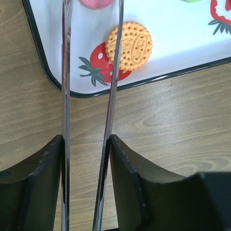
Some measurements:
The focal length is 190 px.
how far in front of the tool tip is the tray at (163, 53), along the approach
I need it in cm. 9.9 centimetres.
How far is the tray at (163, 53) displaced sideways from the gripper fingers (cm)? 8.4 centimetres right.
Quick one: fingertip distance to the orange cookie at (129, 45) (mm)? 108 millimetres.
